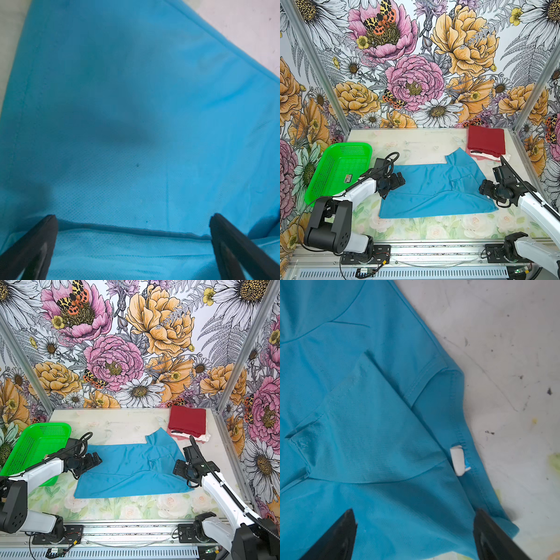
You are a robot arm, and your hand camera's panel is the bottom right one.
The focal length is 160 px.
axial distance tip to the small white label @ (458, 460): 2.5 in
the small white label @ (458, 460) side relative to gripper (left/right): Right
